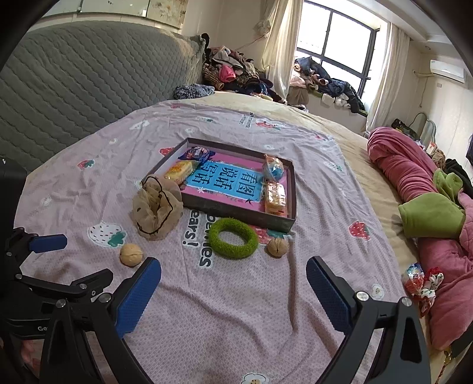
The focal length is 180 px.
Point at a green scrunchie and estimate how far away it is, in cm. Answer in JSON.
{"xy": [230, 251], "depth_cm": 25.0}
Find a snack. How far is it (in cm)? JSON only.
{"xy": [275, 193], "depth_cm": 34.8}
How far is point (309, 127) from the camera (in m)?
0.961
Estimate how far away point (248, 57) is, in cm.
187.7
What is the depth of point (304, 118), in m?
1.162
